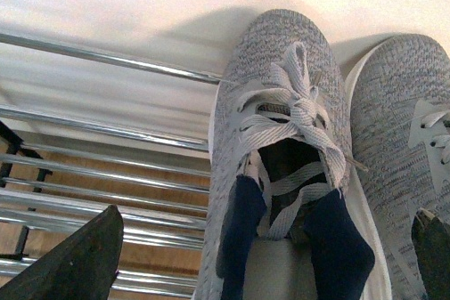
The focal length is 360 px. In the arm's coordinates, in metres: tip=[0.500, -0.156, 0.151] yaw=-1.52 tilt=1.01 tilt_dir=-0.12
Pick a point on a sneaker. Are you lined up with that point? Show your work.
Sneaker: at (437, 156)
Spot straight below the gripper: (225, 244)
Gap right in the image ≈ 0.124 m
Gap up in the image ≈ 0.058 m
Image right, in the arm's axes = (cos(yaw), sin(yaw)) = (cos(-1.52), sin(-1.52)) = (0.051, -0.999)
Image up, in the arm's axes = (-sin(yaw), cos(yaw)) = (0.999, 0.051)
Move = gap right × image right + gap up × image up = 0.124 × (0.051, -0.999) + 0.058 × (0.999, 0.051) = (0.064, -0.121) m
New position = tip + move = (0.500, -0.156) + (0.064, -0.121) = (0.564, -0.277) m
Length of the move = √(0.064² + (-0.121)²) = 0.137 m
Lined up (within 0.02 m)? 0.137 ≥ 0.02, so no
